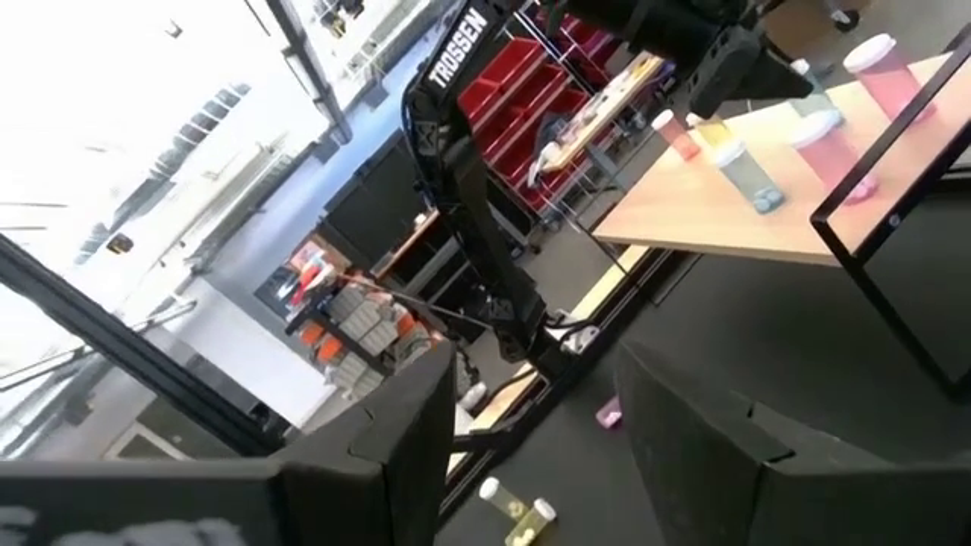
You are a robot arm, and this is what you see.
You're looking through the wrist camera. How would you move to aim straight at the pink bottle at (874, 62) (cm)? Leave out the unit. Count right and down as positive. (+24.1, -7.5)
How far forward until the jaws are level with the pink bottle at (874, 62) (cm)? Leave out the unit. 24.9
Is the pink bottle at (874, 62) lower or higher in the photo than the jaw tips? higher
